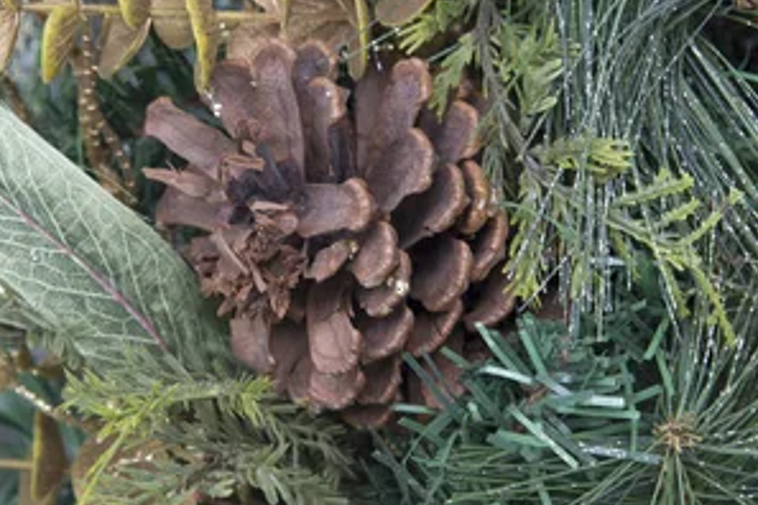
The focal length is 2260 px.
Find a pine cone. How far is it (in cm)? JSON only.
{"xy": [335, 220], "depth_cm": 35.9}
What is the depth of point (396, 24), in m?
0.380
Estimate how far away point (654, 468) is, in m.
0.365
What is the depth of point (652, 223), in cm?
36.0
